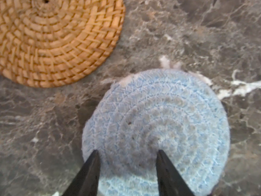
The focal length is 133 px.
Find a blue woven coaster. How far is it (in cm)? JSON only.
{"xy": [156, 127], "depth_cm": 9.6}
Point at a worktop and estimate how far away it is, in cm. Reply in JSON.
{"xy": [251, 24], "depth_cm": 9.9}
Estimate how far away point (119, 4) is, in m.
0.089
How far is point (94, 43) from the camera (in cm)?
9.1
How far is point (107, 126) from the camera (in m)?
0.095
